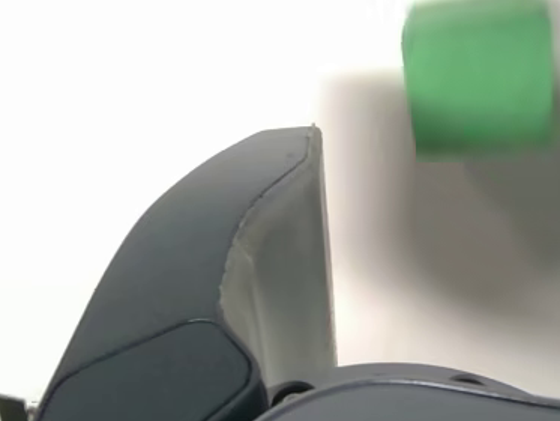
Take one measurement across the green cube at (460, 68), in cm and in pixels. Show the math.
Physical span ~ 4.0 cm
Edges: (405, 74), (554, 60)
Span in the image = sqrt((554 - 405)**2 + (74 - 60)**2) = 150 px
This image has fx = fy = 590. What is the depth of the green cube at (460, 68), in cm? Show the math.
Distance = focal length * physical span / span in the image = 590 * 4.0 / 150 = 15.7 cm
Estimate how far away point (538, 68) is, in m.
0.16
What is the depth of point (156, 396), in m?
0.07
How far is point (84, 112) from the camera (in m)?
0.24
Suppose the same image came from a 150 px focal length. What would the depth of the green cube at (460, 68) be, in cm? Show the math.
Distance = focal length * physical span / span in the image = 150 * 4.0 / 150 = 4.0 cm
